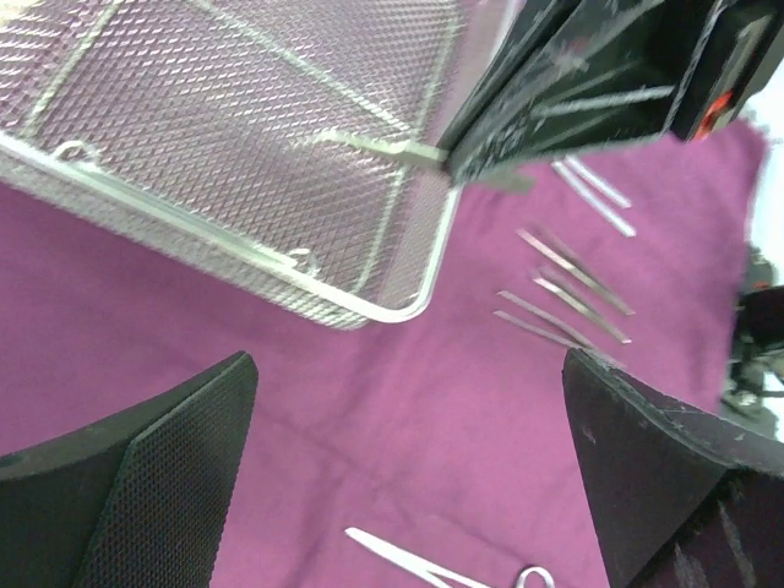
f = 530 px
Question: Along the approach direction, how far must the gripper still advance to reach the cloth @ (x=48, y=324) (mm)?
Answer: 80

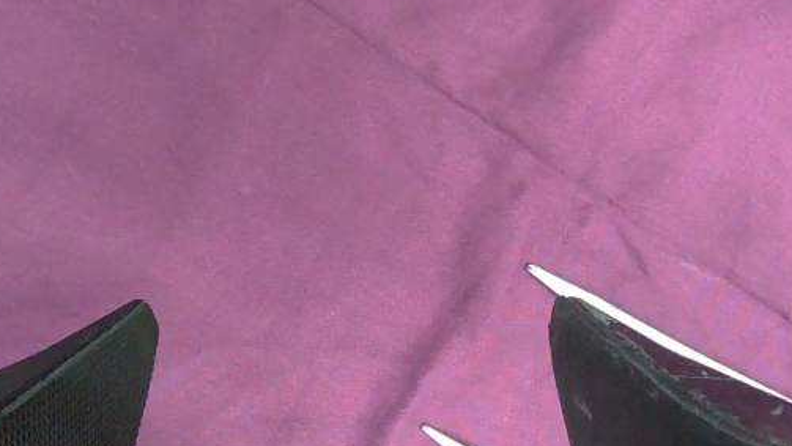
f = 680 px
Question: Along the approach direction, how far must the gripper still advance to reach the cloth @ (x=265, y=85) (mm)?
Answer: 98

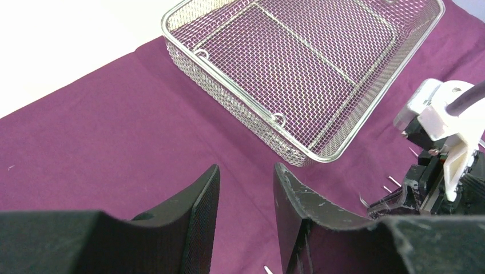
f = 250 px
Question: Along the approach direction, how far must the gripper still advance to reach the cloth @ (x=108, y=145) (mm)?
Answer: 95

